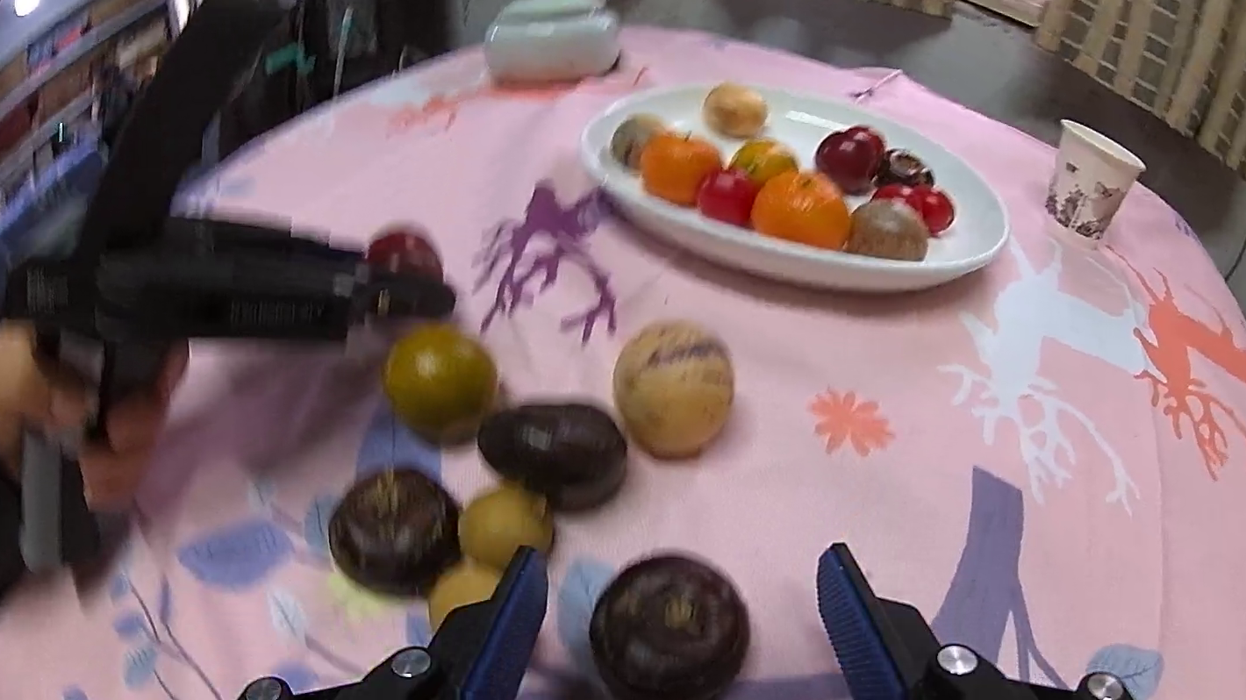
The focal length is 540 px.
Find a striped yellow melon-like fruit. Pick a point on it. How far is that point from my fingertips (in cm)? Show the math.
Where the fingertips would meet: at (689, 567), depth ≈ 12.9 cm
Striped yellow melon-like fruit: at (675, 382), depth ≈ 15.5 cm
Forward = object depth - fingertip depth = 15.5 - 12.9 = 2.6 cm
Right of the fingertips ≈ -0.4 cm
Down from the fingertips ≈ -4.7 cm
Total distance = sqrt(forward^2 + right^2 + down^2) = sqrt(2.6^2 + (-0.4)^2 + (-4.7)^2) = 5.4 cm
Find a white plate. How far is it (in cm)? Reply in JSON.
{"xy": [802, 120], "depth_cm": 35.8}
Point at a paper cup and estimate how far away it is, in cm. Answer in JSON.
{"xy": [1094, 172], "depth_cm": 26.6}
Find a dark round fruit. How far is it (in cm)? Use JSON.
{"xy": [670, 627], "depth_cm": 12.5}
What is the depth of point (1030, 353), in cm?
22.4
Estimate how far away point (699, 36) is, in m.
0.561
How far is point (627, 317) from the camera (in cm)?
21.7
